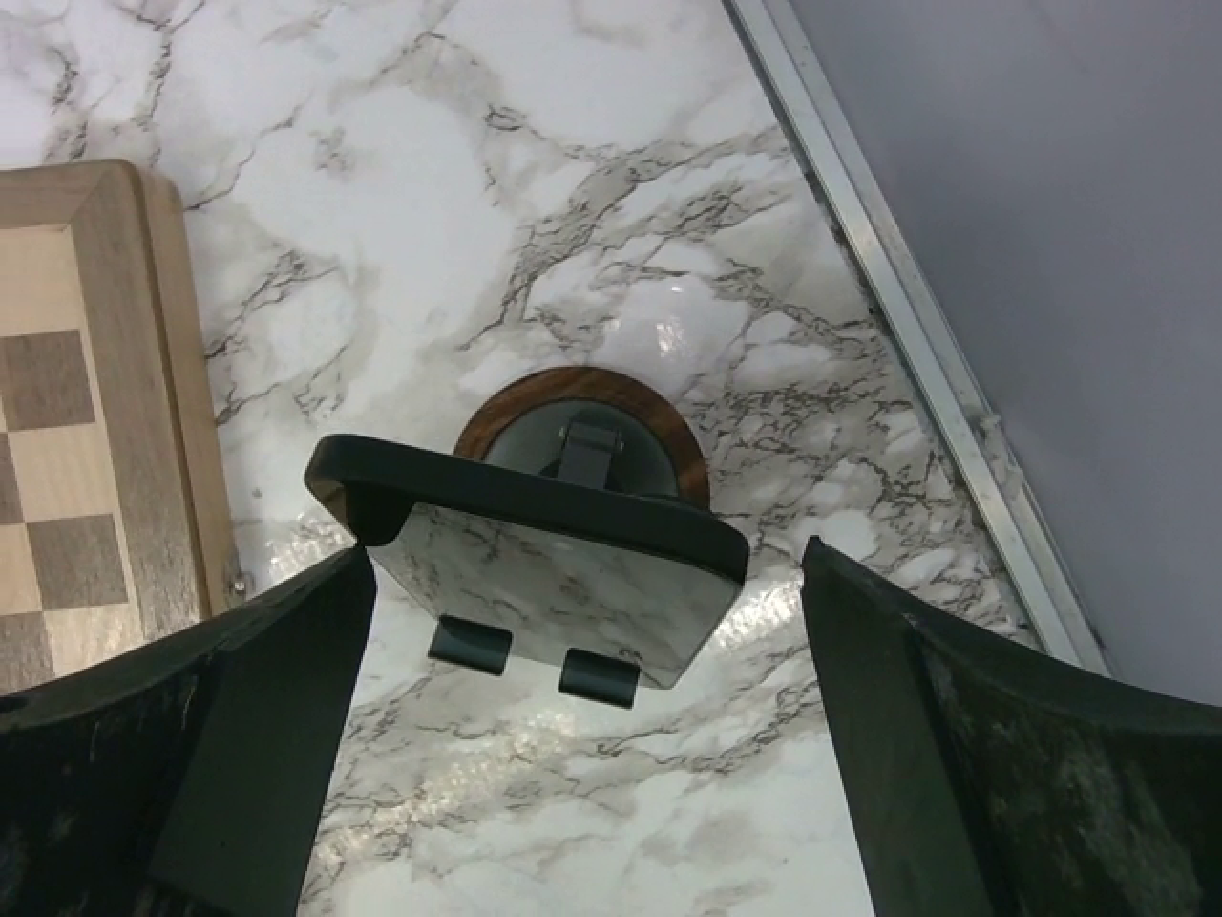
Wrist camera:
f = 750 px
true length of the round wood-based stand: 7.6 cm
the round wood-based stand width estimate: 3.8 cm
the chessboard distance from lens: 24.9 cm
